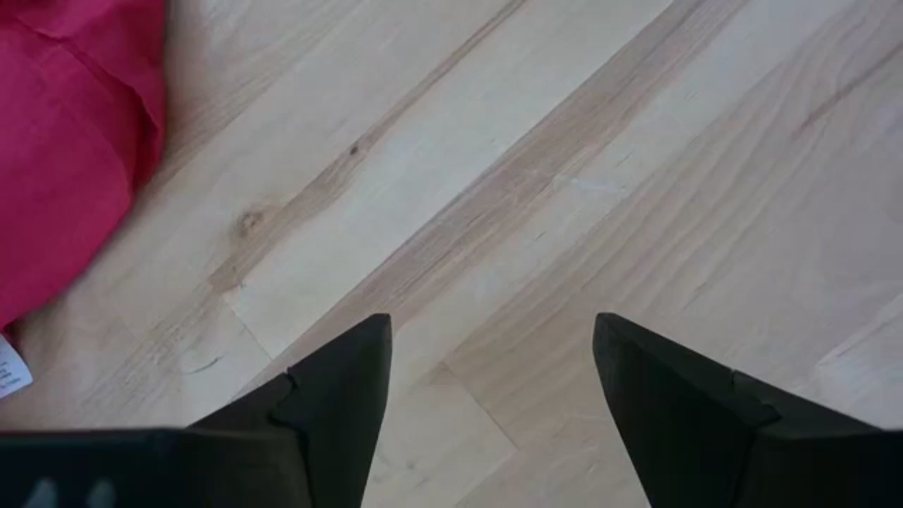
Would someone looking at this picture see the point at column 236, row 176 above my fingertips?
yes
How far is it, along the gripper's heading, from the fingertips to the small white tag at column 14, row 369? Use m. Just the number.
0.083
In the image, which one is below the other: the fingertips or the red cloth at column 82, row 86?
the fingertips
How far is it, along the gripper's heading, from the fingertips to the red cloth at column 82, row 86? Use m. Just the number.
0.093
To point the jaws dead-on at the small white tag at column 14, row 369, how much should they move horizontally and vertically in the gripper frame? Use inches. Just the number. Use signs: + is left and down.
(8.5, 2.5)
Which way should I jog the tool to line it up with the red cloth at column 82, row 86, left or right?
left
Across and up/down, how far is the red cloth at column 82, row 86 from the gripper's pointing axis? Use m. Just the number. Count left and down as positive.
(0.157, -0.058)
